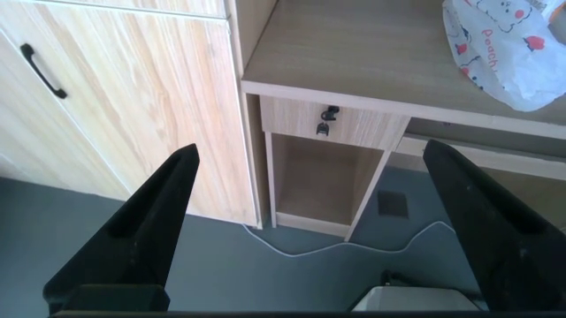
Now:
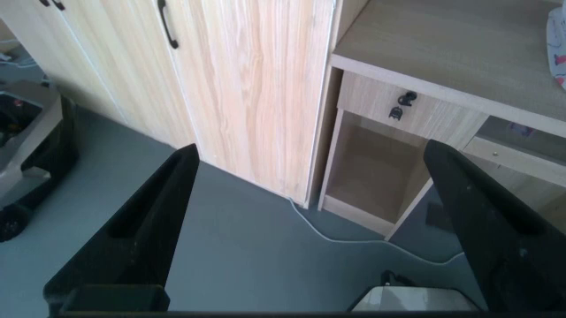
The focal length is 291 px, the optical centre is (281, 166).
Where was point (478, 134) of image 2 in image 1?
[405, 134]
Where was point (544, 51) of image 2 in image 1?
[445, 42]
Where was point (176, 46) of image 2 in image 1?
[64, 95]
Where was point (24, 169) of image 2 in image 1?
out of view
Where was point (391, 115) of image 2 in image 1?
[318, 131]
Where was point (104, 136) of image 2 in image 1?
[13, 200]
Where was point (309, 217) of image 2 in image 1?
[265, 238]
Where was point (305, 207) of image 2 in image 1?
[259, 227]
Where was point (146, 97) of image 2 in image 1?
[49, 152]
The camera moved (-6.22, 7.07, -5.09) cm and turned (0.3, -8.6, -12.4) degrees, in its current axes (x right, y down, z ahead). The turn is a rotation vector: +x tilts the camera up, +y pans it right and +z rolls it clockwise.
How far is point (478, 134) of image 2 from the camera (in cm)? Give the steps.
Same point in image 1: (405, 134)
Lens distortion: small
With the camera's turn undone = (405, 134) rotated by (-0.3, 8.6, 12.4) degrees = (465, 168)
Disparity in y = 168 - 134 = 34 px
Pixels from centre = 168 - 166 = 2 px
Depth = (focal length × move down - pixels from centre × move ahead) / disparity = (291 × 7.07 - 2 × (-5.09)) / 34 = (2057.37 - (-10.18)) / 34 = 2067.55 / 34 = 60.8 cm
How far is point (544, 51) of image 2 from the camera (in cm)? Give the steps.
Same point in image 1: (445, 42)
Lens distortion: small
With the camera's turn undone = (445, 42) rotated by (-0.3, 8.6, 12.4) degrees = (534, 77)
Disparity in y = 77 - 51 = 26 px
Pixels from centre = 77 - 166 = -89 px
Depth = (focal length × move down - pixels from centre × move ahead) / disparity = (291 × 7.07 - (-89) × (-5.09)) / 26 = (2057.37 - 453.01) / 26 = 1604.36 / 26 = 61.7 cm
